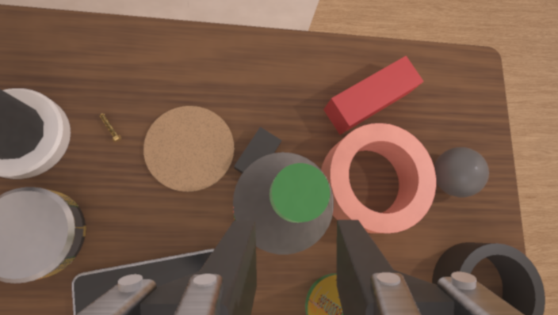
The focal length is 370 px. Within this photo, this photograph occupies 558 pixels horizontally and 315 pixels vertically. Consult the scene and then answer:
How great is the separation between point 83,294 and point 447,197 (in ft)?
1.314

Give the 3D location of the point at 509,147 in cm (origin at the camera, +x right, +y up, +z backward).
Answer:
(29.0, 1.3, -45.2)

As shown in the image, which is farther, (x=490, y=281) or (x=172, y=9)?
(x=172, y=9)

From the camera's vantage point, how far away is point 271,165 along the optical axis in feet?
0.766

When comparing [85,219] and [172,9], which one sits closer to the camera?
[85,219]

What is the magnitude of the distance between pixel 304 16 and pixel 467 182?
68.3 cm

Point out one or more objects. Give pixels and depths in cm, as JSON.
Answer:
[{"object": "coaster", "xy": [189, 149], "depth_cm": 40.2}, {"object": "block", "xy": [257, 149], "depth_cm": 39.8}, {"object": "bolt", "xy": [110, 128], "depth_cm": 39.5}, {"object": "can", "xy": [28, 234], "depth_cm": 34.0}, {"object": "ball", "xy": [461, 172], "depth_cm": 38.1}, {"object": "bottle", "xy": [288, 199], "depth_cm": 18.5}]

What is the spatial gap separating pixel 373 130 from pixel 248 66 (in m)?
0.165

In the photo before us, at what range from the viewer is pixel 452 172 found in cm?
38.6

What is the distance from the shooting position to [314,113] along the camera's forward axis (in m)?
0.431

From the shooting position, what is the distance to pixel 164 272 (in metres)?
0.371

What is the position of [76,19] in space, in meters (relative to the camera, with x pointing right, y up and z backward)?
(-0.228, 0.156, -0.420)

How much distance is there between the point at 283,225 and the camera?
213 mm

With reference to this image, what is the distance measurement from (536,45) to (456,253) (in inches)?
46.16

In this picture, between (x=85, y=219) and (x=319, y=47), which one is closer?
(x=85, y=219)

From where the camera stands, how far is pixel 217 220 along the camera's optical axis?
1.296 ft

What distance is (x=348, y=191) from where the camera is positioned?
1.207ft

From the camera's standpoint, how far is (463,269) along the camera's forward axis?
1.200 feet
